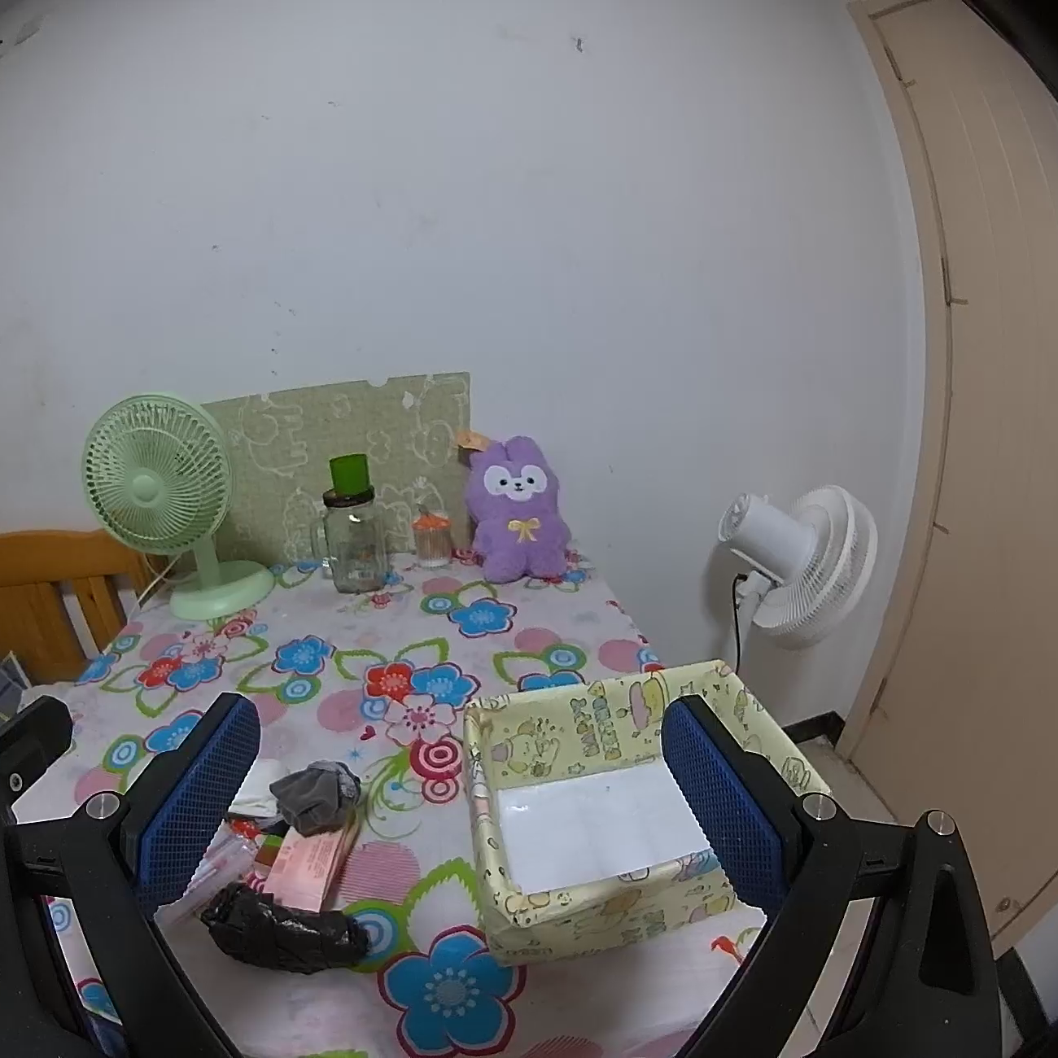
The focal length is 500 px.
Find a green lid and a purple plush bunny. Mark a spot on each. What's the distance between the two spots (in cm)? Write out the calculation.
Green lid: at (347, 468), depth ≈ 64.9 cm
Purple plush bunny: at (510, 494), depth ≈ 70.6 cm
Gap in the image plane ≈ 22.3 cm
Depth gap = 70.6 - 64.9 = 5.7 cm
Straight-line distance = √(gap in the image plane² + depth gap²) = √(22.3² + 5.7²) = 23.0 cm
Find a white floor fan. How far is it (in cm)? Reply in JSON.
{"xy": [809, 556], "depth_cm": 66.8}
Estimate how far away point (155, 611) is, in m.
0.684
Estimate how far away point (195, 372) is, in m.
0.697
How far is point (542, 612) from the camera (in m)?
0.623
